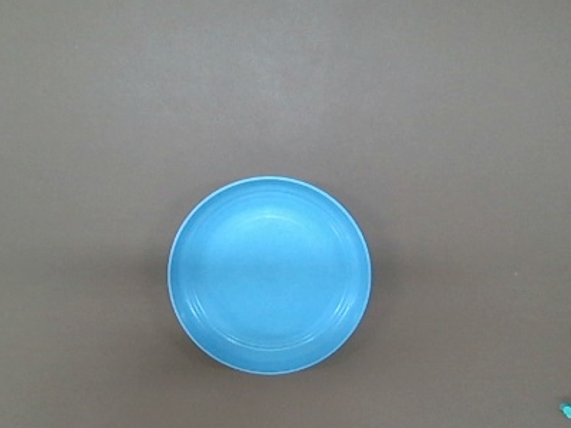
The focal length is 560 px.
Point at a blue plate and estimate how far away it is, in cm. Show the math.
Location: (271, 262)
Endpoints: (169, 275), (369, 275)
Size in the image = 369 − 169 = 200 px
Actual size ≈ 19.6 cm
Distance from the camera = focal length × actual size ÷ size in the image = 560 × 19.6 ÷ 200 = 54.9 cm
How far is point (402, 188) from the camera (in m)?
0.552
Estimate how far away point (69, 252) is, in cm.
55.8
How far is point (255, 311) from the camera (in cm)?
56.8
